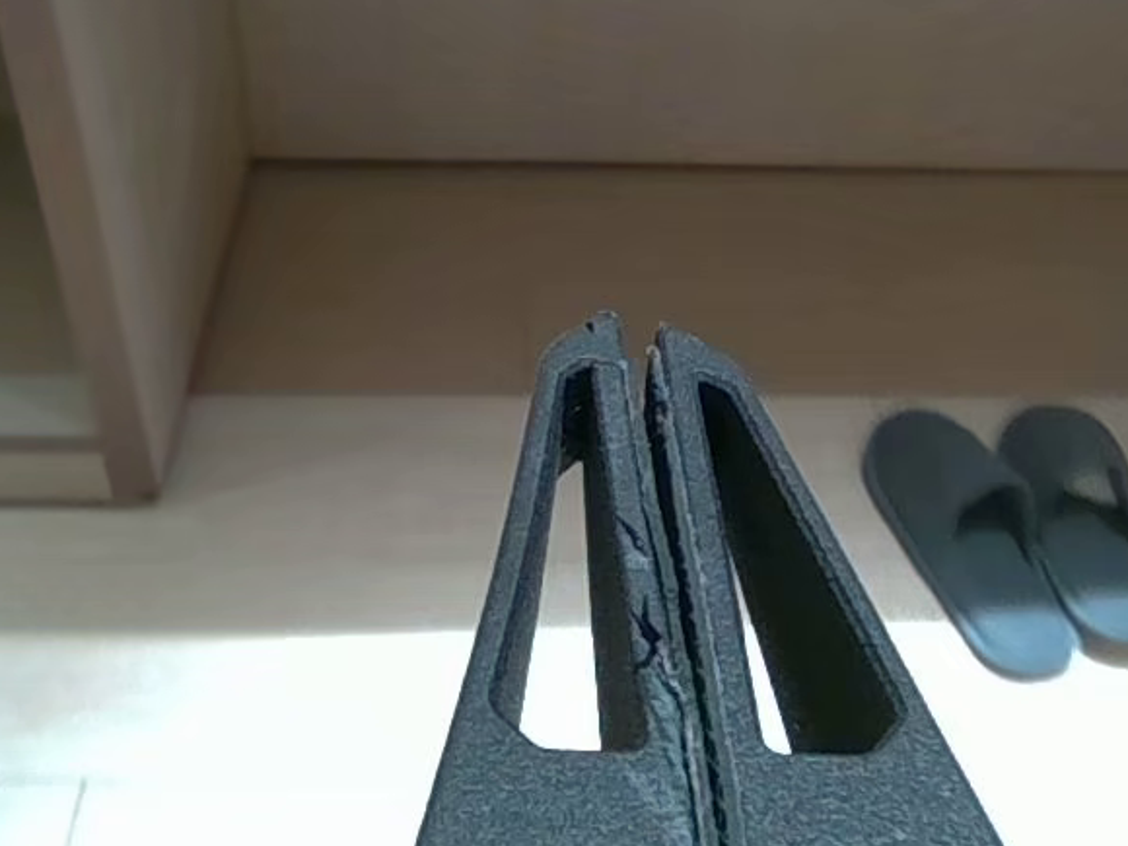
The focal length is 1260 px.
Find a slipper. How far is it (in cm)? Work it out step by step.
Pixel: (953, 498)
Edge pixels: (924, 577), (1034, 506)
Size in the image = √((1034 − 924)² + (577 − 506)²) = 131 px
Physical size ≈ 10.4 cm
Depth = focal length × physical size / size in the image = 1260 × 10.4 / 131 = 100.0 cm
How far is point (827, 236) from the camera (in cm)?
131.6
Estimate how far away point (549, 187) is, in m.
1.369
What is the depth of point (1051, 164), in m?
1.422
